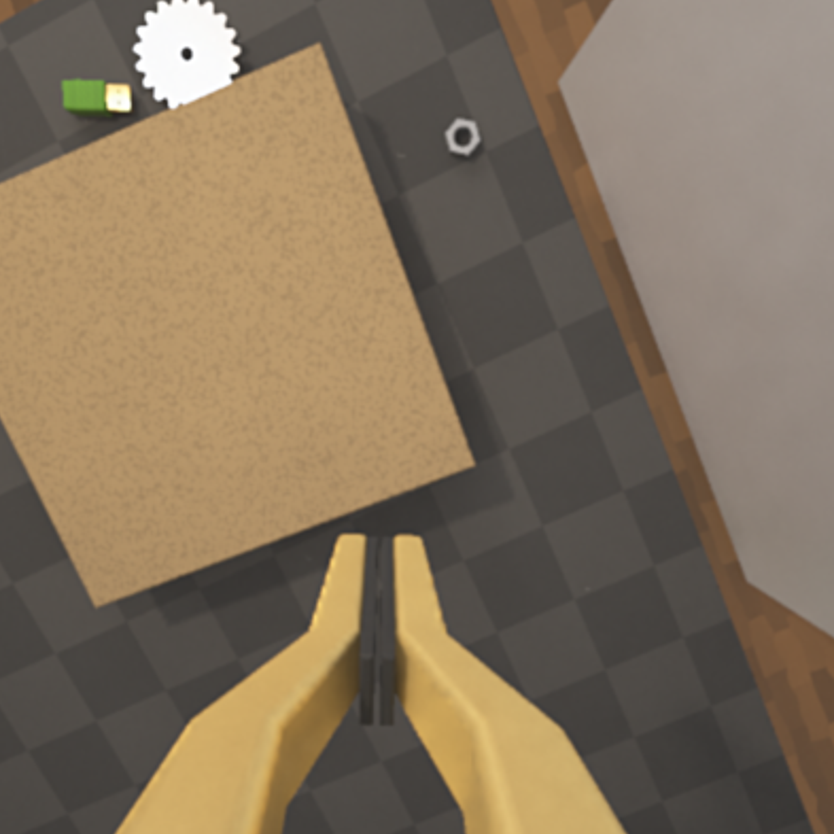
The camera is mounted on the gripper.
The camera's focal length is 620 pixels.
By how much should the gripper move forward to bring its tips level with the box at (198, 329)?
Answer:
21.3 centimetres.
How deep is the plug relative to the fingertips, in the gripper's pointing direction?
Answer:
28.1 centimetres.
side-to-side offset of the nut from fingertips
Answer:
Right: 4.1 centimetres.
